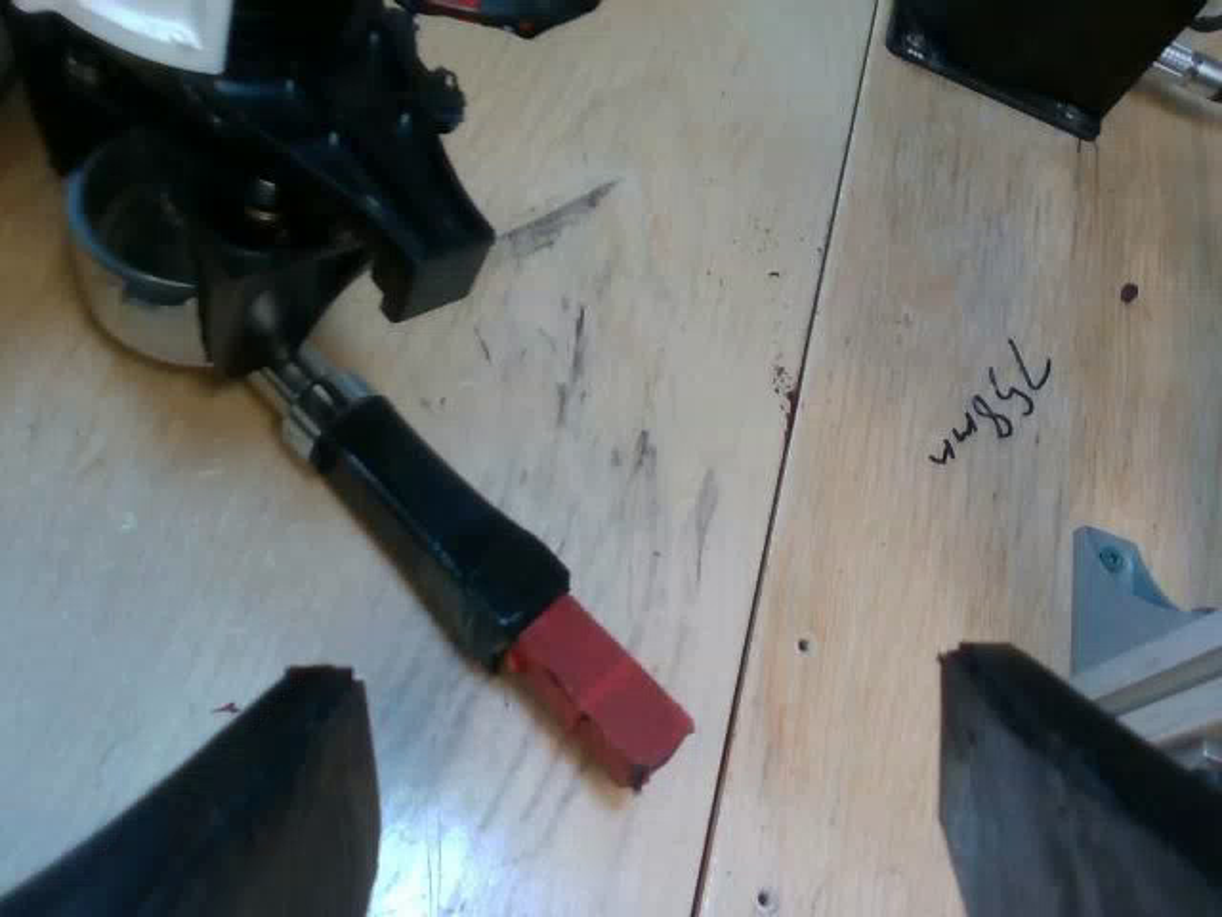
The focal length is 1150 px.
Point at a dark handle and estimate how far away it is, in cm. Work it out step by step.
Position in the image: (485, 577)
Opposite edges: (330, 423), (530, 623)
Size in pixels = sqrt((530 - 330)^2 + (623 - 423)^2) = 283 px
True size: about 7.1 cm
Depth = focal length * true size / size in pixels = 1150 * 7.1 / 283 = 28.9 cm
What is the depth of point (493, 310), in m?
0.349
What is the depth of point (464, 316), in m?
0.345
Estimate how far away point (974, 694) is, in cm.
10.8
